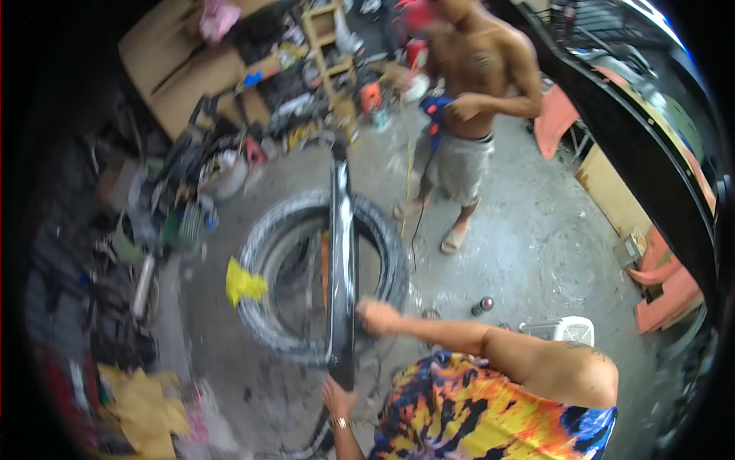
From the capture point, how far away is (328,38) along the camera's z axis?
208.5cm

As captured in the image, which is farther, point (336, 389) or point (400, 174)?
point (400, 174)

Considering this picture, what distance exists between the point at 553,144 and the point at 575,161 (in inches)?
13.85

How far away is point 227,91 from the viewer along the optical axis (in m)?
1.84

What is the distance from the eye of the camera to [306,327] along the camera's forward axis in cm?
95.0

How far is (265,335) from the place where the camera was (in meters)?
0.68

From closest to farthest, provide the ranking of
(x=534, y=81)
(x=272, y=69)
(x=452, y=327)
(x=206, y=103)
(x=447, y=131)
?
(x=452, y=327) → (x=534, y=81) → (x=447, y=131) → (x=272, y=69) → (x=206, y=103)

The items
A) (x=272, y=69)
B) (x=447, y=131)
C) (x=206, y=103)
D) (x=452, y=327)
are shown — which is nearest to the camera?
(x=452, y=327)

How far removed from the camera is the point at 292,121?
2.43 meters

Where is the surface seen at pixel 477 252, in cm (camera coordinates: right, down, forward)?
(72.6, 12.1, 155.5)

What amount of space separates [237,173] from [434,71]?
90.72 inches

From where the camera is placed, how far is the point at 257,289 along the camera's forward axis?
31.97 inches

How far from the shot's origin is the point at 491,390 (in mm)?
204

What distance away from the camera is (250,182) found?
241.2cm

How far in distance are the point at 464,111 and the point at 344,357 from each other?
0.85 m

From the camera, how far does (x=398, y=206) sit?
5.811 ft

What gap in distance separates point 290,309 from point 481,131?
1.56 m

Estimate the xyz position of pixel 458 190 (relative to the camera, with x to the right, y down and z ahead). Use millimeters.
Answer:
(420, -224, 1122)

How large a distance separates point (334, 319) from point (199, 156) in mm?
2574

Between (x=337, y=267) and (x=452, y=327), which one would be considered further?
(x=337, y=267)

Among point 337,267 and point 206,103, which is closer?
point 337,267

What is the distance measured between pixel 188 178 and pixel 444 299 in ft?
9.44

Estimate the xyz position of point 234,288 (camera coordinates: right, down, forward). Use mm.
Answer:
(-523, 197, 740)
